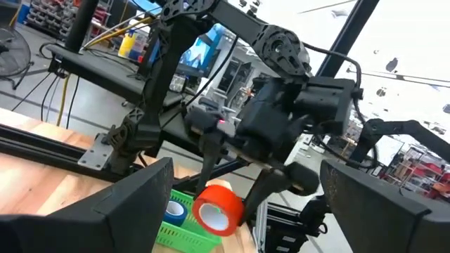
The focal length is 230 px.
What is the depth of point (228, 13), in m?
0.39
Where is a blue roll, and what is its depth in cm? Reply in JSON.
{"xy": [174, 210], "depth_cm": 48.1}
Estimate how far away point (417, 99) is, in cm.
375.6
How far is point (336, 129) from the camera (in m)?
0.28
